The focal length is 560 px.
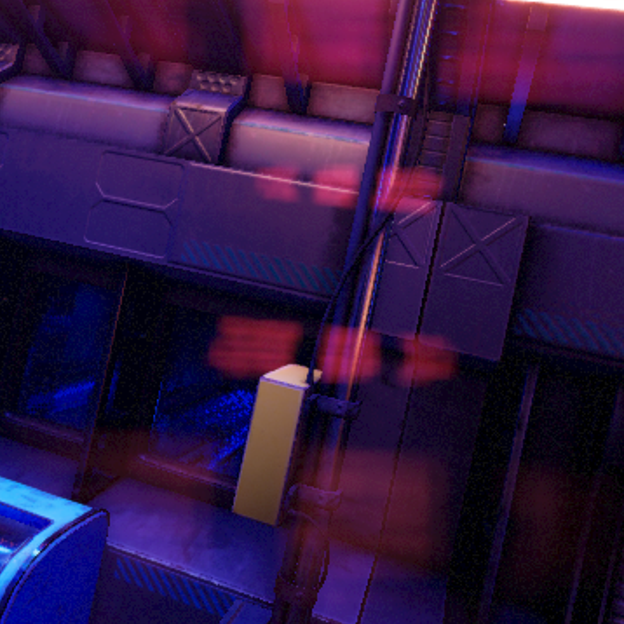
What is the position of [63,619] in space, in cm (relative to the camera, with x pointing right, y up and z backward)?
(-111, -138, -276)

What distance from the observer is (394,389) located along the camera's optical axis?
348cm

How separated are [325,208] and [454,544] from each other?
2132 mm

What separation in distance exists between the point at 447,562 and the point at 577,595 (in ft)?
2.41

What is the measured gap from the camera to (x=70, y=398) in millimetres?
4437

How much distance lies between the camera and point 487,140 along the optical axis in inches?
130

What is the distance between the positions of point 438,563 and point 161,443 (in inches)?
82.1

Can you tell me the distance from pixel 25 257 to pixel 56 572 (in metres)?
2.51

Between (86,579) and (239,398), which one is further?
(239,398)

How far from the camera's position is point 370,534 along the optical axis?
3.56 m

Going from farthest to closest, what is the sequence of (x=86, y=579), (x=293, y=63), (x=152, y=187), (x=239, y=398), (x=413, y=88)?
(x=239, y=398), (x=152, y=187), (x=293, y=63), (x=86, y=579), (x=413, y=88)

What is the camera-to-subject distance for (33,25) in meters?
3.62

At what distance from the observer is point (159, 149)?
12.1ft

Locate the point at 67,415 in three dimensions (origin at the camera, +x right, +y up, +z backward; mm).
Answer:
(-1843, -759, -4452)

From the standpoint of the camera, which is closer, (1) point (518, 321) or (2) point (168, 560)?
(1) point (518, 321)

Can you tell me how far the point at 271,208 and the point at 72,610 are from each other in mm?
2201

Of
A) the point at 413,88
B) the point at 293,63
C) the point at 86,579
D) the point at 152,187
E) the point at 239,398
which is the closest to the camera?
the point at 413,88

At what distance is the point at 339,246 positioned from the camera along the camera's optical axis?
3114 mm

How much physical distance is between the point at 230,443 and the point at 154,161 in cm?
202

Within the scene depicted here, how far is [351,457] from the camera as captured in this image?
11.7ft

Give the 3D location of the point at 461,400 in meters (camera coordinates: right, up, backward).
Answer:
(0.91, -0.51, -3.38)

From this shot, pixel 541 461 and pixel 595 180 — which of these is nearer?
pixel 595 180

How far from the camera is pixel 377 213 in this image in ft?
6.69
